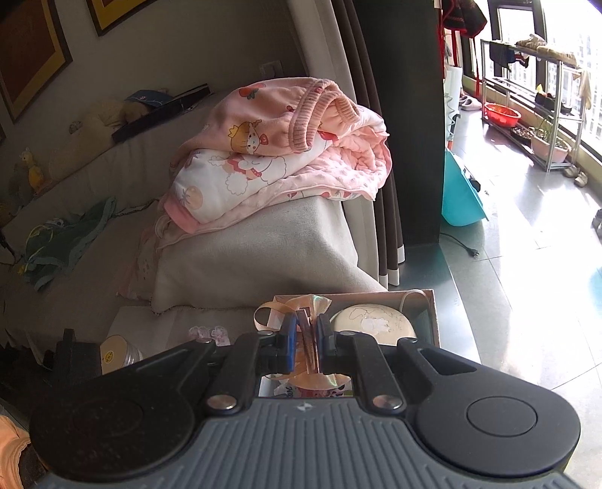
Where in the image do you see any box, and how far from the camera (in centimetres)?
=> (433, 316), 28 centimetres
